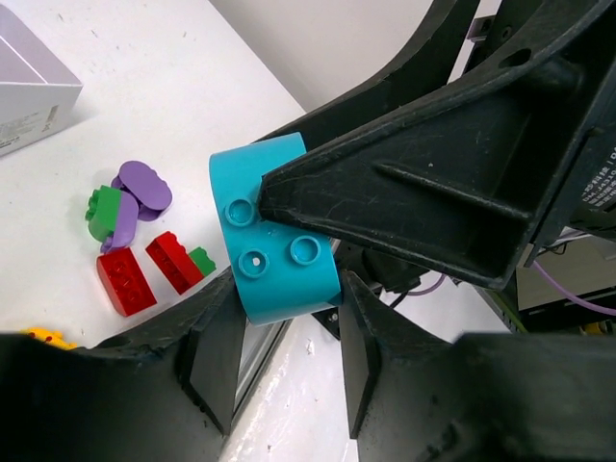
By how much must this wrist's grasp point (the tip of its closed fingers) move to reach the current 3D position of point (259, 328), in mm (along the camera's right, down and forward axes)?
(-55, 101, 323)

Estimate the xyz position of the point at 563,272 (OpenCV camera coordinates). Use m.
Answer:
(2.190, 0.329, 3.207)

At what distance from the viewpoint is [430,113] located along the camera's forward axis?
0.103m

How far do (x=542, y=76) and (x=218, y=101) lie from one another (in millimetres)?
544

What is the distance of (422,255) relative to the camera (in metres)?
0.116

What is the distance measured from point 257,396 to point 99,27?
1.652ft

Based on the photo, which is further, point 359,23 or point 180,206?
point 359,23

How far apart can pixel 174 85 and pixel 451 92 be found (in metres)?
0.518

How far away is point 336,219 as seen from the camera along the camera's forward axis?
0.363 ft

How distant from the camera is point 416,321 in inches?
26.73

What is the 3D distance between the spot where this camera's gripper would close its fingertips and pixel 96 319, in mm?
284

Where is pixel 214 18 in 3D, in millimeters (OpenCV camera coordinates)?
(-165, -379, 658)

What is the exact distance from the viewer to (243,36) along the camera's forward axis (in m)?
0.732

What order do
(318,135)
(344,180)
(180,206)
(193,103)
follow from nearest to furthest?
1. (344,180)
2. (318,135)
3. (180,206)
4. (193,103)

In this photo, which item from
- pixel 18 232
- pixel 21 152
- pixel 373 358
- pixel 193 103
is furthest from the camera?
pixel 193 103

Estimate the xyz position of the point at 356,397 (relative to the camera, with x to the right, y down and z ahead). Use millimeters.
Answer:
(12, 42, 96)

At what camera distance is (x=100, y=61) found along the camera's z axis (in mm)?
467

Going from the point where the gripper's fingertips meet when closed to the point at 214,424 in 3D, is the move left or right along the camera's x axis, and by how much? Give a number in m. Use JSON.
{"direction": "left", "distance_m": 0.019}

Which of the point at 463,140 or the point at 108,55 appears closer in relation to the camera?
the point at 463,140

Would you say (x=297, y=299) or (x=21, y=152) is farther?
(x=21, y=152)

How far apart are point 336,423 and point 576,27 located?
48.1cm

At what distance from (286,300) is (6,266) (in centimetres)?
32.3

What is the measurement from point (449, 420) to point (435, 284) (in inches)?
29.82

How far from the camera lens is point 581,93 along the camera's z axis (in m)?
0.102

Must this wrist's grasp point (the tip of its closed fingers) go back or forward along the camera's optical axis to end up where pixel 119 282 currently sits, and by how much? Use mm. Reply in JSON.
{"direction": "forward", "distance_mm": 207}

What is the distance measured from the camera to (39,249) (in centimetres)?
34.2

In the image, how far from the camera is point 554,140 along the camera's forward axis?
10.7cm
